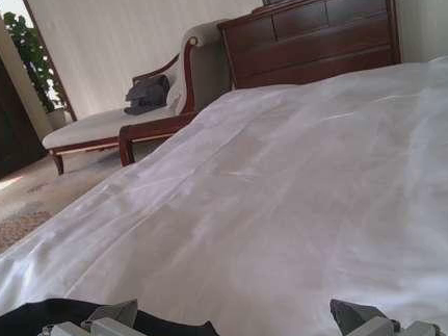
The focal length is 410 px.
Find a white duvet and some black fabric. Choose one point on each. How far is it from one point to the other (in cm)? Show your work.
White duvet: pixel (392, 187), depth ≈ 54.0 cm
Black fabric: pixel (148, 96), depth ≈ 331.4 cm
Gap in the image plane ≈ 121.1 cm
Depth gap = 331.4 - 54.0 = 277.4 cm
Total distance = √(gap in the image plane² + depth gap²) = √(121.1² + 277.4²) = 302.7 cm
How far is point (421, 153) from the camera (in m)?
0.60
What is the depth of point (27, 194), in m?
3.63
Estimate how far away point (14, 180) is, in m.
4.29
